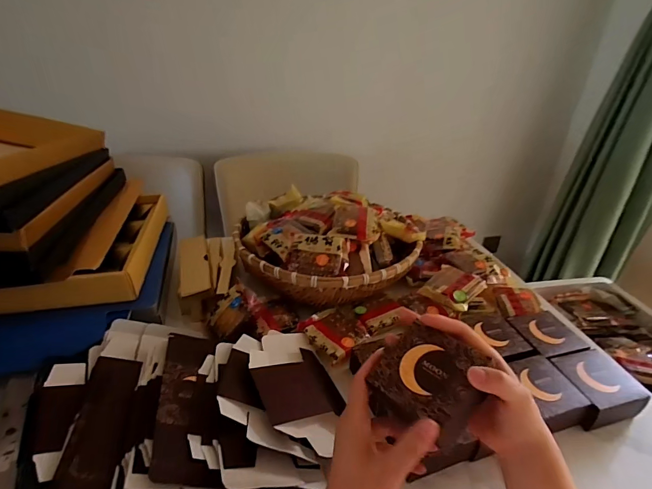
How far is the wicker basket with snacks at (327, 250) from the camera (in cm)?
69.9
